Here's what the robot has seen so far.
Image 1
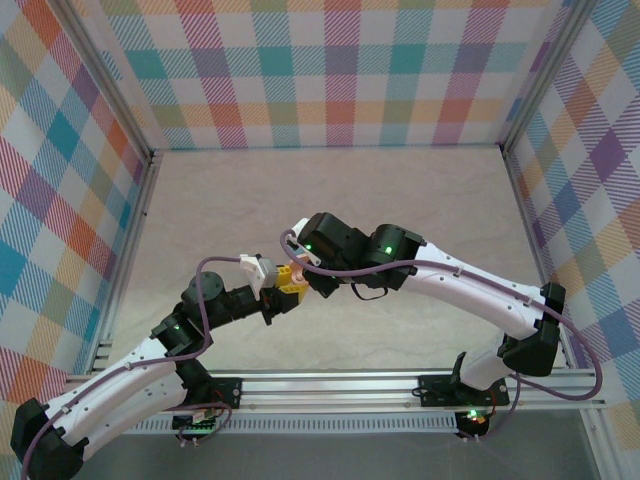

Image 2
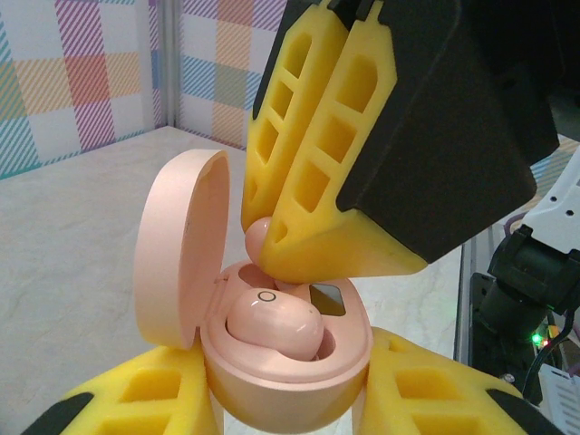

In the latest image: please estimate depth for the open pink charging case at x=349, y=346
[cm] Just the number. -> 7.2
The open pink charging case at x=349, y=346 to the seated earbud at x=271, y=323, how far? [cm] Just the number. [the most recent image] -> 1.7
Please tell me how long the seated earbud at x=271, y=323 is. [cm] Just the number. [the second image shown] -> 2.0
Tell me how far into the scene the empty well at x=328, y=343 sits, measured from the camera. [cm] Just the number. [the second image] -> 7.6
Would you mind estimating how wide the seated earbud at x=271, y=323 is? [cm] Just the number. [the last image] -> 1.2
